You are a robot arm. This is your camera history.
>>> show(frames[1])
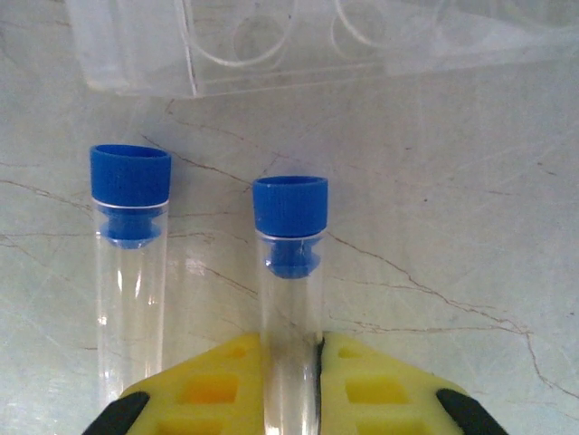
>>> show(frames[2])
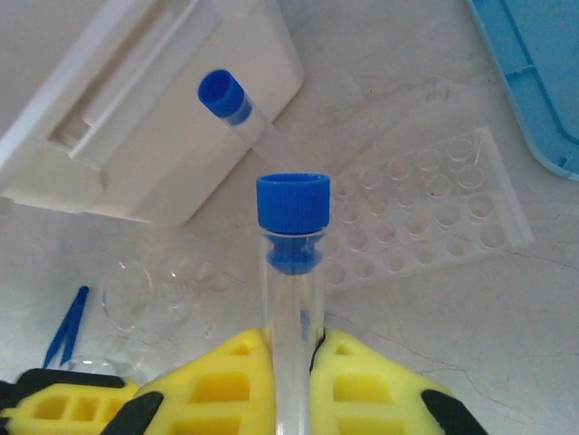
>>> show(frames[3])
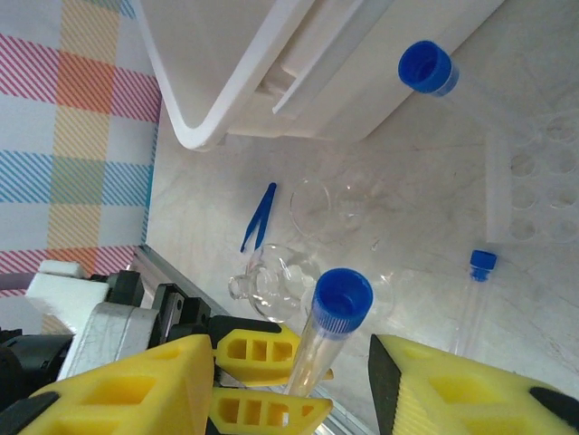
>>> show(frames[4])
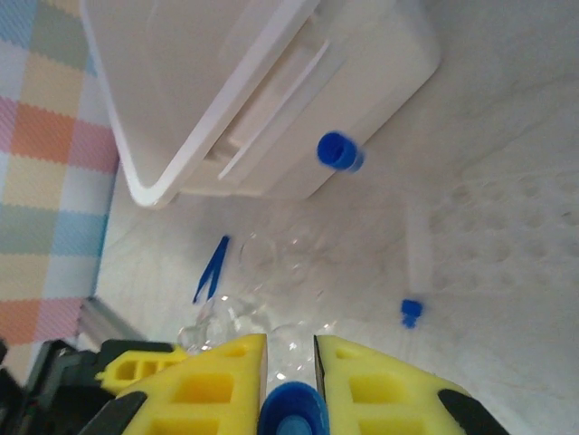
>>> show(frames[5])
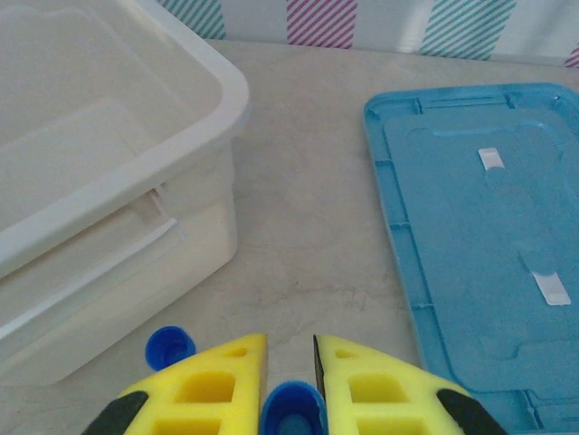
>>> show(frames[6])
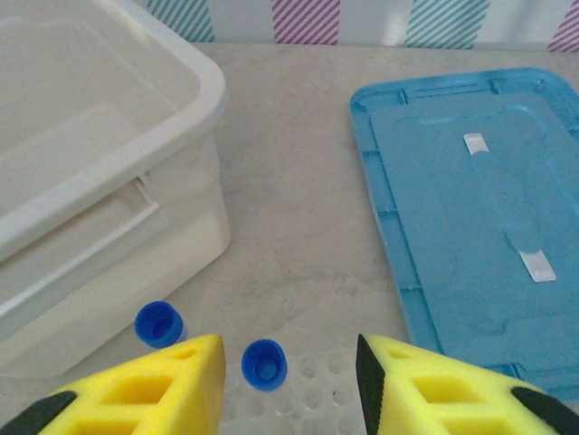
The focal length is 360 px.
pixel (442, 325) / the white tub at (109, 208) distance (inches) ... 9.7
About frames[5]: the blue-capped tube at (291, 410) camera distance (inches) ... 3.1
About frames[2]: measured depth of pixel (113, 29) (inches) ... 6.2
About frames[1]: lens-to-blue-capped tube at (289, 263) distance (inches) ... 3.0
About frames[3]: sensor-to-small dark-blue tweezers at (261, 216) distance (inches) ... 17.3
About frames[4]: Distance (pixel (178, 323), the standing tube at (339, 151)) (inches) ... 16.6
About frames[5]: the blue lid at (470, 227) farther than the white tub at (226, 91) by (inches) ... 5.7
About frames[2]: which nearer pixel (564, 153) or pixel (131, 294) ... pixel (564, 153)
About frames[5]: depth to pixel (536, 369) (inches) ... 10.1
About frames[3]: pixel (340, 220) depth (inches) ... 13.9
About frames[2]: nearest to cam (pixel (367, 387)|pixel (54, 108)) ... pixel (367, 387)
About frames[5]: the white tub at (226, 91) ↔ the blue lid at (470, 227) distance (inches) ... 10.0
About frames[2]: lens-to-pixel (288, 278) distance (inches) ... 3.0
